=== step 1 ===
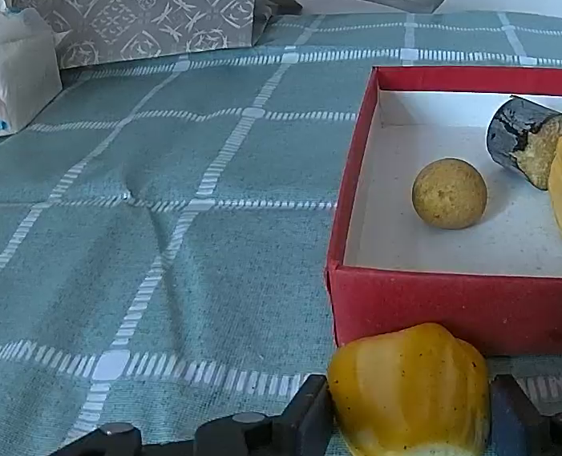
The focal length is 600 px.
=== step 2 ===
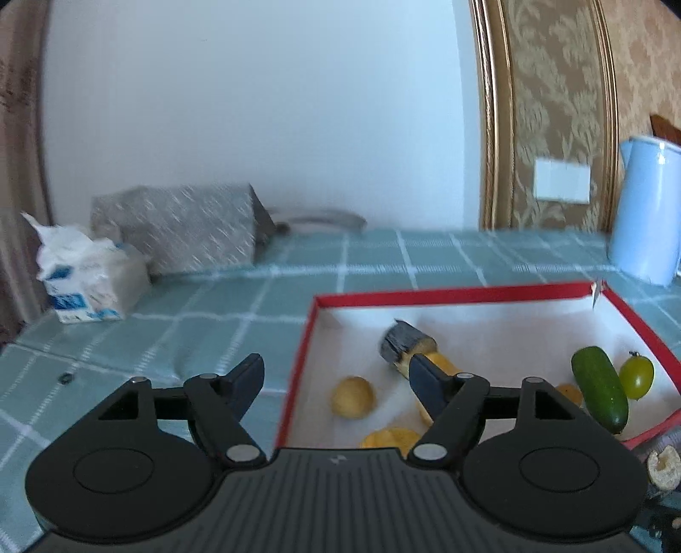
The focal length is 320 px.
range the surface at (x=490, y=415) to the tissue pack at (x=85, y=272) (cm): 42.6
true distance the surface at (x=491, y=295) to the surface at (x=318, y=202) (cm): 51.2
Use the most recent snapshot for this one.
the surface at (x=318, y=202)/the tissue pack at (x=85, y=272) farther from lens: surface at (x=318, y=202)
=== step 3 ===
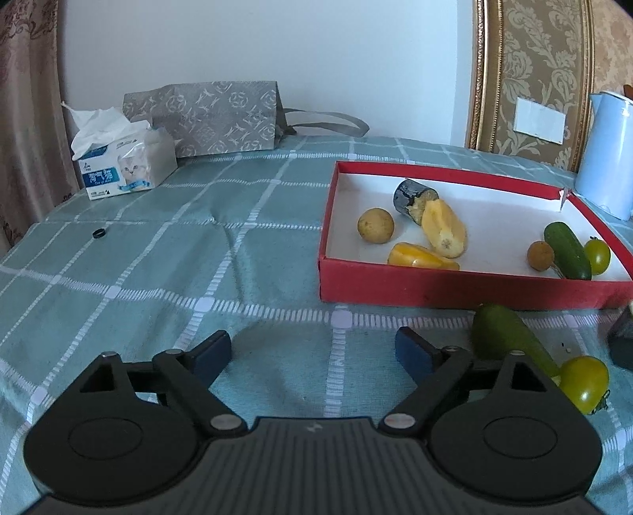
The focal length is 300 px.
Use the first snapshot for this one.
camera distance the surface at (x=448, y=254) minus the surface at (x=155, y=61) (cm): -26.2
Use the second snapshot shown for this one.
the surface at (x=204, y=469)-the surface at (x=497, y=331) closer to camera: surface at (x=204, y=469)
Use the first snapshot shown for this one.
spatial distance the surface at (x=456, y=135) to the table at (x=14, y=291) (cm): 23.1
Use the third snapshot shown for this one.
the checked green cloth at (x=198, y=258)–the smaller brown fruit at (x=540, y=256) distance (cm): 28.7
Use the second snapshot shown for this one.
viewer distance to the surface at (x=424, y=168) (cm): 67.2
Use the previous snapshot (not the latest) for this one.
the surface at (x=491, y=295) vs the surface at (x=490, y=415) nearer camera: surface at (x=490, y=415)
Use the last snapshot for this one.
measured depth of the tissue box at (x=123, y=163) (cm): 32.7
